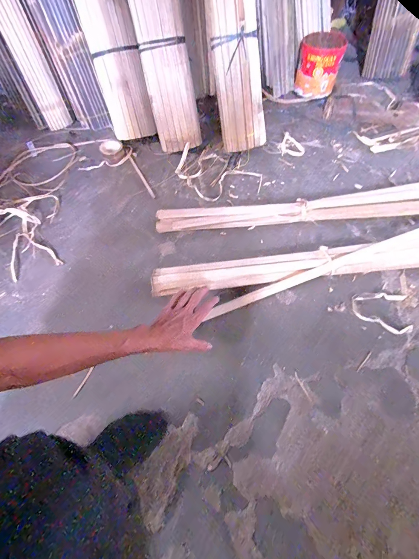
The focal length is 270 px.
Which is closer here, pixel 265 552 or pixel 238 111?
pixel 265 552

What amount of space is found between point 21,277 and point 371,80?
1.361 meters

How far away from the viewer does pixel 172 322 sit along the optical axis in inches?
19.98

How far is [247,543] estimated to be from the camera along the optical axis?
44.1 cm

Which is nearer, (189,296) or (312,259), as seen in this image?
(189,296)

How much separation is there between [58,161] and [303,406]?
105.2 centimetres

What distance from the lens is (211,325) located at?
1.936 ft

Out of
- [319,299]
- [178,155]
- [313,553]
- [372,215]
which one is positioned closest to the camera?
[313,553]

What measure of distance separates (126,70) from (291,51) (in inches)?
24.82

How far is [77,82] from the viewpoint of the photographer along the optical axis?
0.882 m

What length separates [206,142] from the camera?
0.851 m

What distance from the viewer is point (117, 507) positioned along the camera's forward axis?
45.8cm

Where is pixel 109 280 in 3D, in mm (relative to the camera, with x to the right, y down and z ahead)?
(-263, 2, 700)

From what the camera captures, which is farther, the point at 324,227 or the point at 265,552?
the point at 324,227

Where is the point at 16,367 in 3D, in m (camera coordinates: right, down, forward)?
(-0.252, 0.115, 0.350)

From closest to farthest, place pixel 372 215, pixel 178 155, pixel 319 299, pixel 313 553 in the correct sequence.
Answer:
1. pixel 313 553
2. pixel 319 299
3. pixel 372 215
4. pixel 178 155

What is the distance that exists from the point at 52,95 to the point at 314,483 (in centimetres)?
130.7

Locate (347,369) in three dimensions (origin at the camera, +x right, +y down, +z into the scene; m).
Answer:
(0.286, 0.186, 0.553)

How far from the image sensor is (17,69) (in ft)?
2.876

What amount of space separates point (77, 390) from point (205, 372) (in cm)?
26.9

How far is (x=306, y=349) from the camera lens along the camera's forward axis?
57.8cm

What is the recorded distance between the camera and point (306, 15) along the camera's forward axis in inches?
37.67

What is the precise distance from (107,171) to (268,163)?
519 millimetres
